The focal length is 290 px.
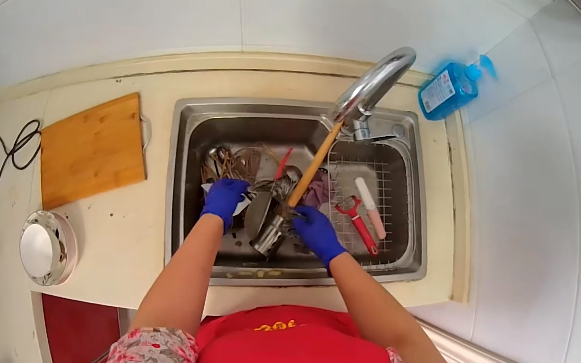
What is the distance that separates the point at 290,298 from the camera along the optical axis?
0.57m

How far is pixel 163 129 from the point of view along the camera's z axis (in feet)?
2.08

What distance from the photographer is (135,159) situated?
0.61 meters

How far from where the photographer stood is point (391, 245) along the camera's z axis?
28.26 inches

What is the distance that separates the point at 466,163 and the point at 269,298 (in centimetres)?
57.9

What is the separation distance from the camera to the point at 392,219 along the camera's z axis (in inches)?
28.43

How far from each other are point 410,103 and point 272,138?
413 mm

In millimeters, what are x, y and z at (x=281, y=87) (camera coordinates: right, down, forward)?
(-22, -228, 681)

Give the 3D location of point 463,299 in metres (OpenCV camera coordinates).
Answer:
(0.436, 0.288, 0.592)

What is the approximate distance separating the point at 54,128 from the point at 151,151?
0.32m

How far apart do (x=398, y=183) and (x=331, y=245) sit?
0.32 metres

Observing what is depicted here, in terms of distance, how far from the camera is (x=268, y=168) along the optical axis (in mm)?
828

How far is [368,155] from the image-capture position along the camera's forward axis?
30.11 inches

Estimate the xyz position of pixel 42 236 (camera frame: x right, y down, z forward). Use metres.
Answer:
(-0.553, 0.107, 0.464)

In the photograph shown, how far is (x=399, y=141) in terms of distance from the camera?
2.346 feet

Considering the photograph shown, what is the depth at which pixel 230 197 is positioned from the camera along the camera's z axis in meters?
0.50

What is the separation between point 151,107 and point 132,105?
1.90 inches
